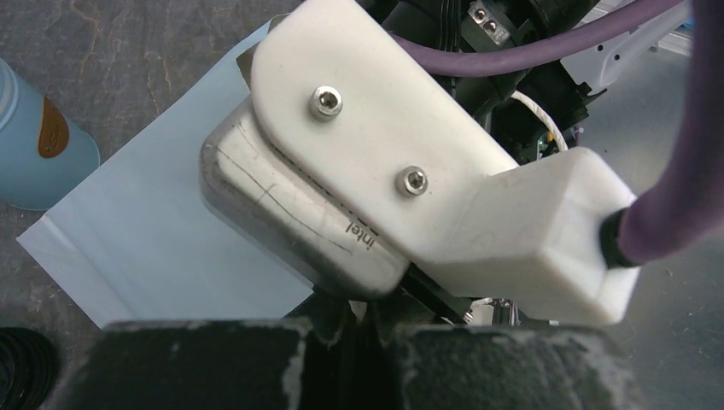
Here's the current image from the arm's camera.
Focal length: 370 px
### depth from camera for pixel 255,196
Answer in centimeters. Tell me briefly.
It's 6.8 cm away.

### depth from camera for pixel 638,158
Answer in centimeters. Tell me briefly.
It's 57.4 cm away.

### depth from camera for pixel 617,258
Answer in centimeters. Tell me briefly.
It's 5.9 cm away.

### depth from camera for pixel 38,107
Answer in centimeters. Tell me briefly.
It's 32.1 cm away.

